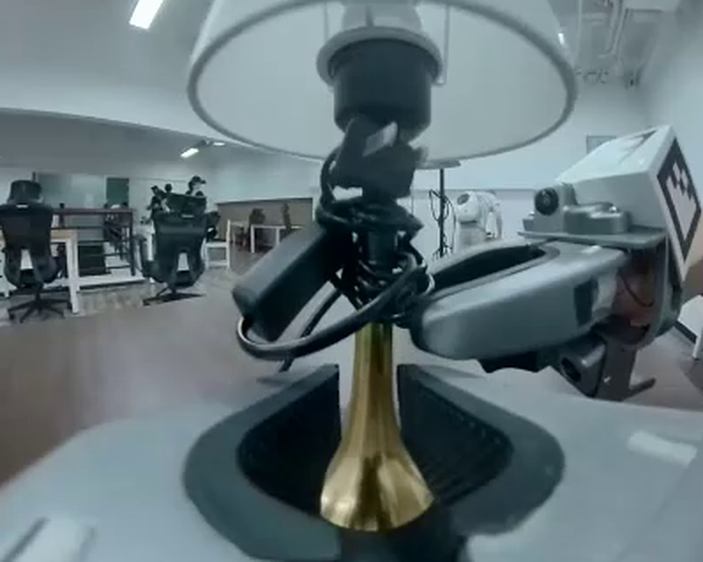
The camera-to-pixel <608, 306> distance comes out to 9 cm.
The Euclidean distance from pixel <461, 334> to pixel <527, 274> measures 4 cm.
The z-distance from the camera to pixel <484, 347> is 10 cm.
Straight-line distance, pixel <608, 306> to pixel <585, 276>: 3 cm.
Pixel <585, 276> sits 8 cm from the camera.
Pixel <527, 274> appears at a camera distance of 10 cm.
